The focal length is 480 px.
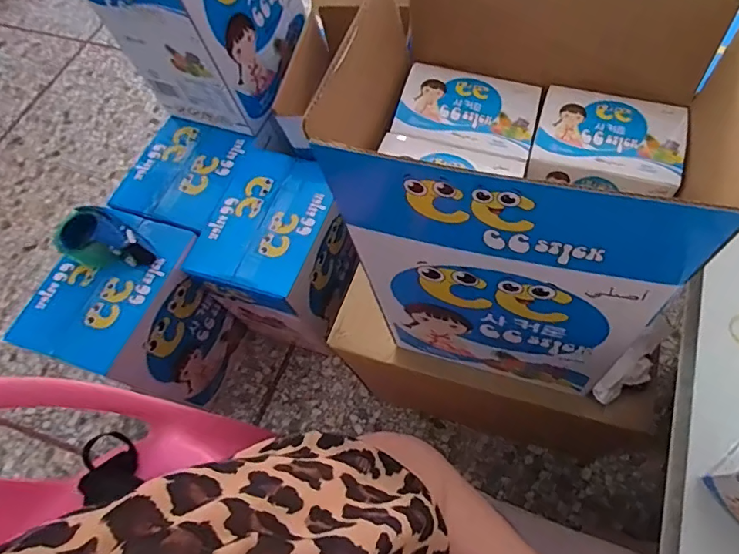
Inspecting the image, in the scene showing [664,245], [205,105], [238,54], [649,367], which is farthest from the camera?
[205,105]

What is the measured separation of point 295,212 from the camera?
0.963 metres

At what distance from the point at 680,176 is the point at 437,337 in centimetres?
36.2

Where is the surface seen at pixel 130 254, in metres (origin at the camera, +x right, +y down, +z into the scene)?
(-0.428, -0.041, 0.960)

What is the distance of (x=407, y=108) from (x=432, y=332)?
0.969 feet

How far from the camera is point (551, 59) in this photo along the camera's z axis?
0.472 metres

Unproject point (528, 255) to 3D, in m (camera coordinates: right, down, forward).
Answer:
(0.132, -0.018, 0.382)

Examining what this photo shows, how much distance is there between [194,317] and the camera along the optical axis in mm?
1064

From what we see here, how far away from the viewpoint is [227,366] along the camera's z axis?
1.241 metres

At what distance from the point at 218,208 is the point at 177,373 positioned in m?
0.354

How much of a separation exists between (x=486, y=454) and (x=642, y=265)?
0.807m

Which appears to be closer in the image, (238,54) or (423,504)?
(423,504)

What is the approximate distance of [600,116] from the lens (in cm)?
45.1

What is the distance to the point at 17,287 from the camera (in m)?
1.507

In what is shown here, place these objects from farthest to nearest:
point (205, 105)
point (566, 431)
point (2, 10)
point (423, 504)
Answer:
point (2, 10) → point (566, 431) → point (205, 105) → point (423, 504)

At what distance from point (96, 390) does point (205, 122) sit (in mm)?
581

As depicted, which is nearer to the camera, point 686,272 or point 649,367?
point 686,272

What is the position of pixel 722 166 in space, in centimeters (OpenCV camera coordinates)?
(27.4, -8.7, 33.6)

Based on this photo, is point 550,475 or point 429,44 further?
point 550,475

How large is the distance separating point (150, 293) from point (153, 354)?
0.122 meters

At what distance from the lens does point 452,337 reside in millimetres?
631

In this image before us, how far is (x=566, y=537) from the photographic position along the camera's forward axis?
1.706 feet

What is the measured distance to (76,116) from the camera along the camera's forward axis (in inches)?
70.86
